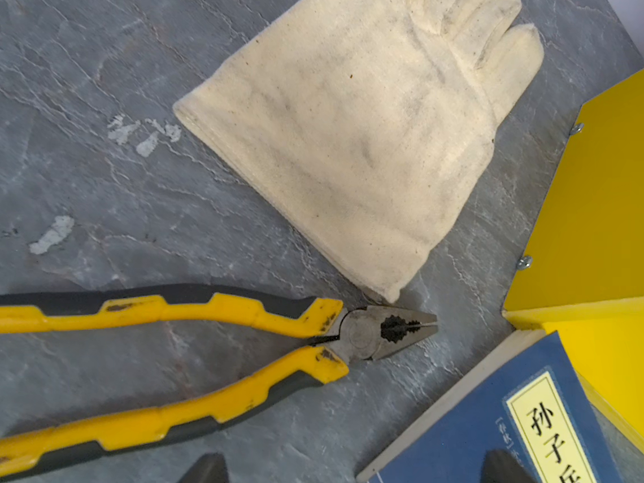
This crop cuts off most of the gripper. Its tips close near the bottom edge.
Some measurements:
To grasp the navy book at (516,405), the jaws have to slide right.
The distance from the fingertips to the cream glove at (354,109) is 16.8 centimetres.
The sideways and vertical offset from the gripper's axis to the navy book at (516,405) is 9.1 centimetres right and 6.8 centimetres down.
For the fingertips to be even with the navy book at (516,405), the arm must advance 8.6 centimetres.
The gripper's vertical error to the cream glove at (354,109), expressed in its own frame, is 6.3 centimetres up.
